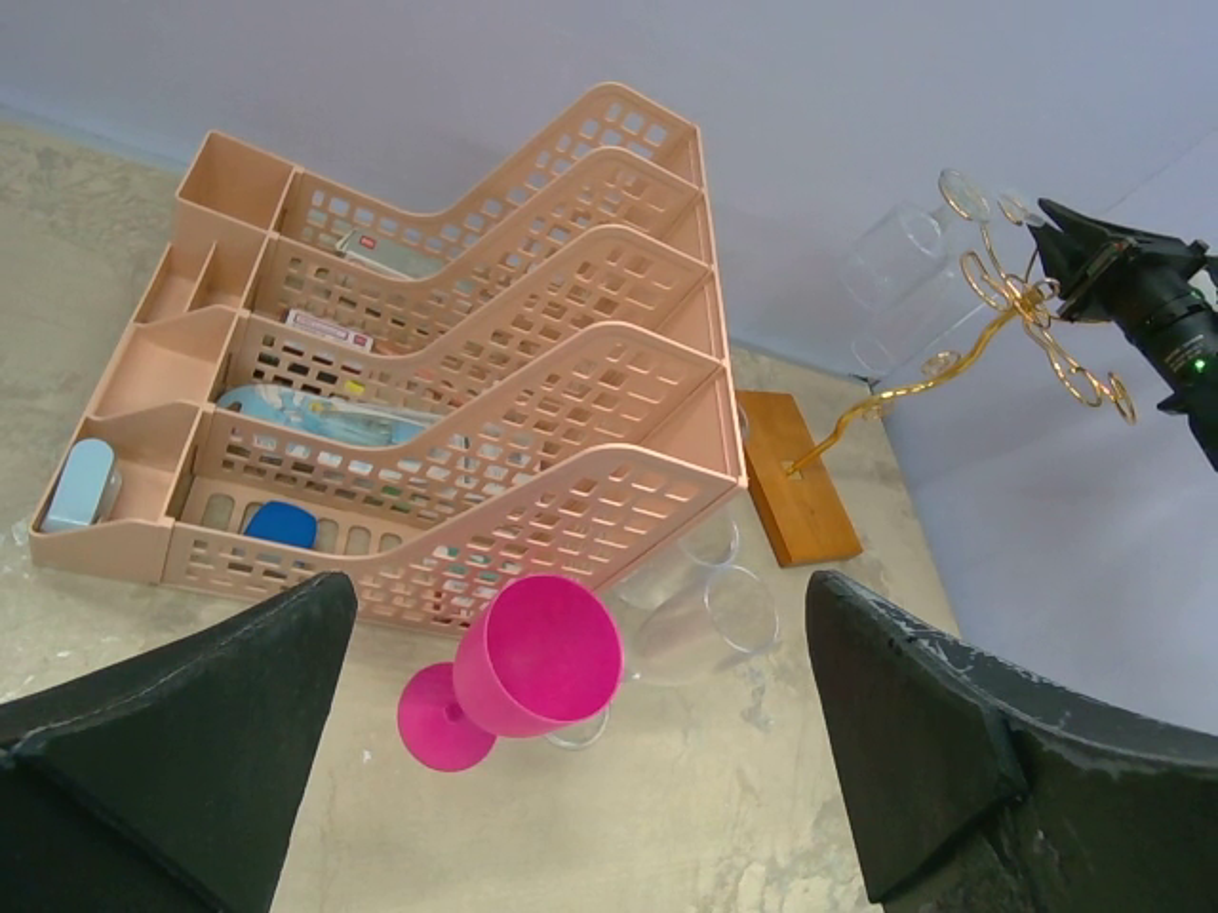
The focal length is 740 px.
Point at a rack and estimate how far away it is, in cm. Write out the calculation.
Position in the image: (552, 324)
Edges: (86, 413), (724, 335)
Span in the image = √((724 − 86)² + (413 − 335)²) = 643 px
Physical span ≈ 39.4 cm
Distance from the camera = focal length × physical span / span in the image = 740 × 39.4 / 643 = 45.3 cm
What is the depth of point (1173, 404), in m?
0.556
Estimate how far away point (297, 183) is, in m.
0.583
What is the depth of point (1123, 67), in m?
0.708
